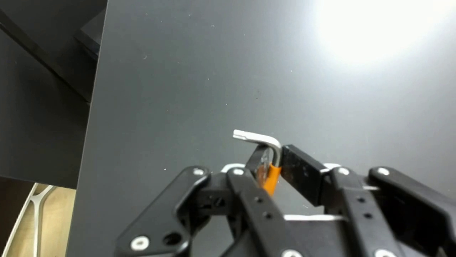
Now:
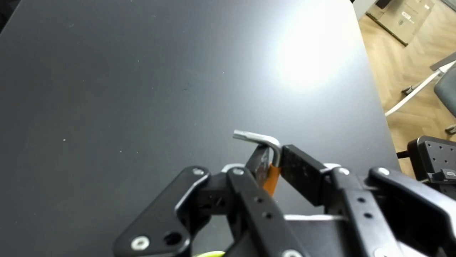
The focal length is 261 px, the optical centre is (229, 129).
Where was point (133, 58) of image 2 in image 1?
[203, 76]
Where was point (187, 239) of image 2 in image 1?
on the gripper
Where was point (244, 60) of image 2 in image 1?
[310, 51]
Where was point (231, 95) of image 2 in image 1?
[302, 94]
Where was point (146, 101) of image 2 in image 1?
[223, 119]
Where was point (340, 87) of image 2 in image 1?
[426, 57]
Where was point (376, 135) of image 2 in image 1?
out of view
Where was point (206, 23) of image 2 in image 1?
[263, 19]
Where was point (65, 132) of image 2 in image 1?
[164, 161]
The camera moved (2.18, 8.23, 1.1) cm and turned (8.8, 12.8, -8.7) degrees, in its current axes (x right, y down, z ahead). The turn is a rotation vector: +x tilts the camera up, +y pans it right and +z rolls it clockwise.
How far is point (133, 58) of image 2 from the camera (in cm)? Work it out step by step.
In image 1: (203, 76)
Lens distortion: small
Corrected for the turn = (203, 76) rotated by (-8.8, -12.8, 8.7) degrees = (149, 107)
Parallax in y = 107 − 58 = 49 px
Pixels from centre = 107 − 129 = -22 px
Depth = (focal length × move down − pixels from centre × move ahead) / parallax = (261 × 8.23 − (-22) × 1.1) / 49 = (2148.03 − (-24.2)) / 49 = 2172.23 / 49 = 44.3 cm
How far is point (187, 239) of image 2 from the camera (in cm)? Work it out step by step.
In image 1: it moves with the camera, so can't triangulate
Estimated depth ≈ 8.6 cm
